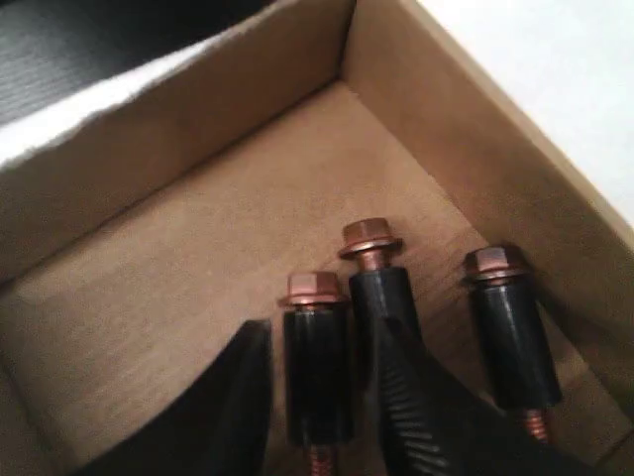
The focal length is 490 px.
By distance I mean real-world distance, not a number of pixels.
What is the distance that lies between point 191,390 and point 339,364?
0.182 ft

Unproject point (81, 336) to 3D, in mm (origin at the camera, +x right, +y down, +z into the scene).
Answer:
(-71, 36, 148)

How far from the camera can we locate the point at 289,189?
167 millimetres

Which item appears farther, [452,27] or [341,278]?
[452,27]

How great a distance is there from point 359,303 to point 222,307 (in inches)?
1.71

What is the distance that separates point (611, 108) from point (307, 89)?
113mm

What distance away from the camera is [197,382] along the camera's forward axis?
8.7 cm

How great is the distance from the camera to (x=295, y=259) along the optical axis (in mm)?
160

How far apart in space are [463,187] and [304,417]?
8.3 cm

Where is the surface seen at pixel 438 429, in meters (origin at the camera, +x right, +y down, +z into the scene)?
(0.017, 0.030, 0.070)

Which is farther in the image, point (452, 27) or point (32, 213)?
point (452, 27)

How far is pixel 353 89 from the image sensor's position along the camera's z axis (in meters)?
0.176

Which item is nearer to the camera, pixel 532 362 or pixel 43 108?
pixel 532 362

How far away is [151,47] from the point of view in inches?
7.02

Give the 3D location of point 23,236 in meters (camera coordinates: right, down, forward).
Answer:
(-0.082, 0.005, 0.137)

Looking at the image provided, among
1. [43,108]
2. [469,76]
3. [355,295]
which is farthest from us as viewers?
[43,108]

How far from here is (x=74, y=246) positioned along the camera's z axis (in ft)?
0.511

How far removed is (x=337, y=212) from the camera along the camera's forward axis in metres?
0.165

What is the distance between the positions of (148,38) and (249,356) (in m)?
0.134

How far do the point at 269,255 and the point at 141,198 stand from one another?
46mm

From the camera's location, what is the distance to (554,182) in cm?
11.9

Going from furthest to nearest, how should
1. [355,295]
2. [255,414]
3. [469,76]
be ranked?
[355,295], [469,76], [255,414]

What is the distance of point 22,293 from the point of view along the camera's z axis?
0.495 feet
